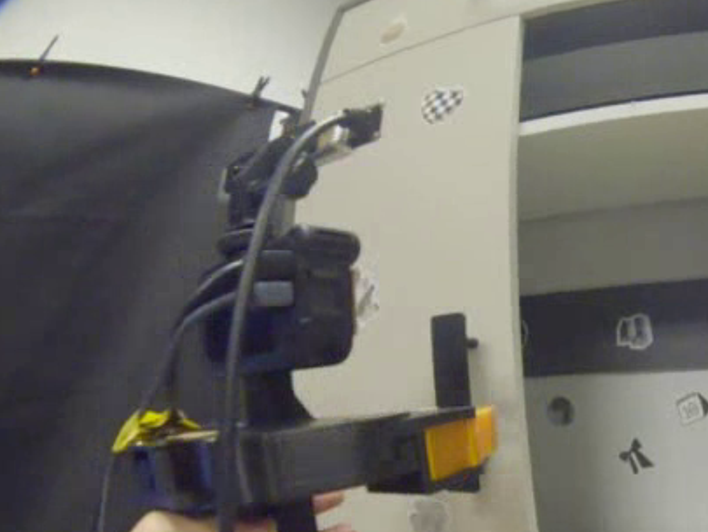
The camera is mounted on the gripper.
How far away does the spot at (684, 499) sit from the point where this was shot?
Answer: 0.524 m
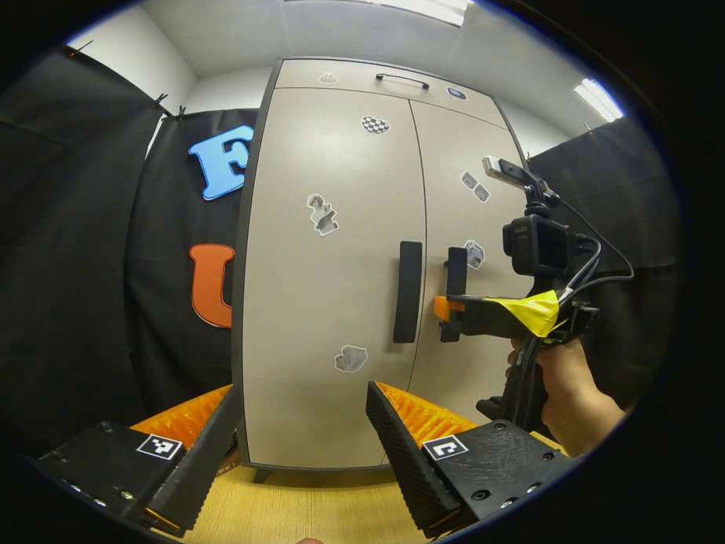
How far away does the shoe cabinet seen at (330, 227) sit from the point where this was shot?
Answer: 0.323 m
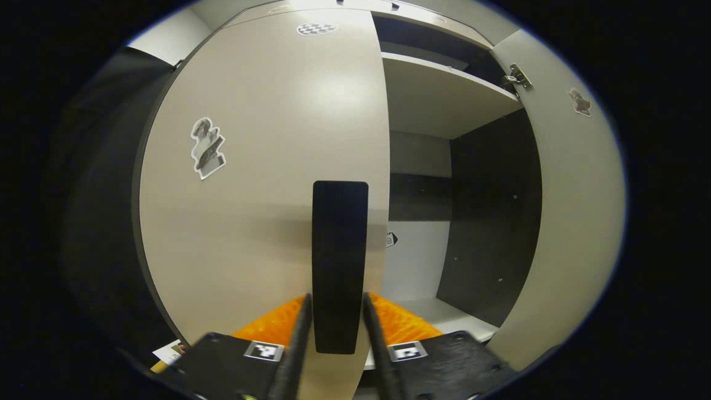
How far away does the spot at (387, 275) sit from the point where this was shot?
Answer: 0.427 m
